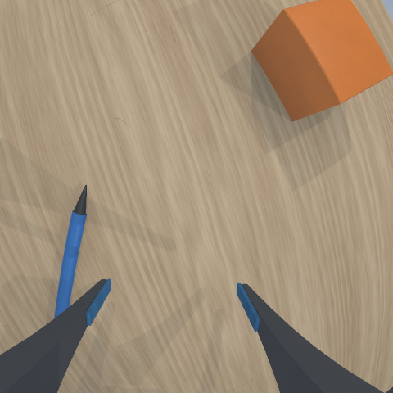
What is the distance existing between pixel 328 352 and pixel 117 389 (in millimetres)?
173

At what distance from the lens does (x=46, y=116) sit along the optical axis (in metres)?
0.14

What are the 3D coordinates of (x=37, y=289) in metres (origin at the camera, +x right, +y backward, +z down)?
(-0.103, -0.144, 0.061)

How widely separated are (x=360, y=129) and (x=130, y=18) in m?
0.17

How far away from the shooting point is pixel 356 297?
0.18m

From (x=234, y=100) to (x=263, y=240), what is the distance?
0.284ft

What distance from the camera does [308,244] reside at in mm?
165

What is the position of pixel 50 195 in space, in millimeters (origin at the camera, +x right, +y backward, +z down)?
(-86, -141, -1)

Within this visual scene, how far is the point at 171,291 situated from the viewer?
0.15 meters

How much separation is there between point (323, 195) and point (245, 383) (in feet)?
0.50

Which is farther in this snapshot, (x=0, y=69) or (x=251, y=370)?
(x=251, y=370)

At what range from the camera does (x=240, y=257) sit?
15.9 centimetres

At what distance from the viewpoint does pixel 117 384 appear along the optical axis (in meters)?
0.16

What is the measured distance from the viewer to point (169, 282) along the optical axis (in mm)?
155

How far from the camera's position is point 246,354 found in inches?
6.58

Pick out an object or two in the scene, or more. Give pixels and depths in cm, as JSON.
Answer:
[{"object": "cube", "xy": [320, 56], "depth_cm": 10.2}, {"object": "pen", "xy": [71, 254], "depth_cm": 13.7}]
